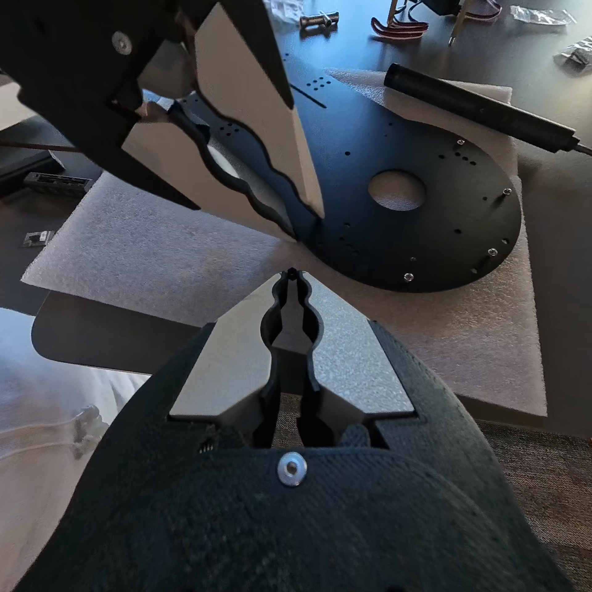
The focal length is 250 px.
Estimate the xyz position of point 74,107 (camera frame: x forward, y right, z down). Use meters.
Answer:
(0.096, -0.085, -0.073)

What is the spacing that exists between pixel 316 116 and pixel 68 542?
0.862ft

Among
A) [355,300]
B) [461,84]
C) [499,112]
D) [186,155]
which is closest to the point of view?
[186,155]

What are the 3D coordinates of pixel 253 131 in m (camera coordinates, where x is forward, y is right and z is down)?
(0.114, -0.020, -0.076)

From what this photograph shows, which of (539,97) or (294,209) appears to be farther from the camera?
(539,97)

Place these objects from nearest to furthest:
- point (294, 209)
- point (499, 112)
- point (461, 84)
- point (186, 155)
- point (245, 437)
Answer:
point (245, 437)
point (186, 155)
point (294, 209)
point (499, 112)
point (461, 84)

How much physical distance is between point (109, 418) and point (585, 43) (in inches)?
22.85

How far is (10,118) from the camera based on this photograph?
69.8 cm

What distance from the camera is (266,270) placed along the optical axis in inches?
6.29

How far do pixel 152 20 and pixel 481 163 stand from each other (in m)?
0.211

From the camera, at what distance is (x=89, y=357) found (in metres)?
0.143

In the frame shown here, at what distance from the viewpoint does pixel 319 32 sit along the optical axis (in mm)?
286

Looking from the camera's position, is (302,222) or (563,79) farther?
(563,79)

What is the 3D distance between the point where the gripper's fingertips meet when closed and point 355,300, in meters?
0.041

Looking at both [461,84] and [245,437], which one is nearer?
[245,437]

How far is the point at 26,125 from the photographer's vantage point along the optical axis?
0.781 m

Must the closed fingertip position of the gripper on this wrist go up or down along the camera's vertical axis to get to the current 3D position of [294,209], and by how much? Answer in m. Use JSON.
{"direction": "up", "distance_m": 0.047}

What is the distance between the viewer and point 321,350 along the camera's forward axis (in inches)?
3.27

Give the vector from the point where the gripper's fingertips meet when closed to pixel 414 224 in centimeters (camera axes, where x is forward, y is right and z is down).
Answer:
(0.9, 7.9, -3.4)

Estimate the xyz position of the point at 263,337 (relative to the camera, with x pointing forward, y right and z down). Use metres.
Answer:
(0.092, -0.012, 0.015)

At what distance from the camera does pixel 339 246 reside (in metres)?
0.158

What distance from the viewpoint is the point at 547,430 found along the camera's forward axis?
4.93 inches

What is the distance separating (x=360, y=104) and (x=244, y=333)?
23.1 cm

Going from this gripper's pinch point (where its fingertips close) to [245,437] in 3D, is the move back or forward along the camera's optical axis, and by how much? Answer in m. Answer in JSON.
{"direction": "back", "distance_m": 0.079}

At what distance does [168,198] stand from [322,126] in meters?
0.147

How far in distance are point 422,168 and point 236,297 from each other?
16.3cm

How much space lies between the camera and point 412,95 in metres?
0.220
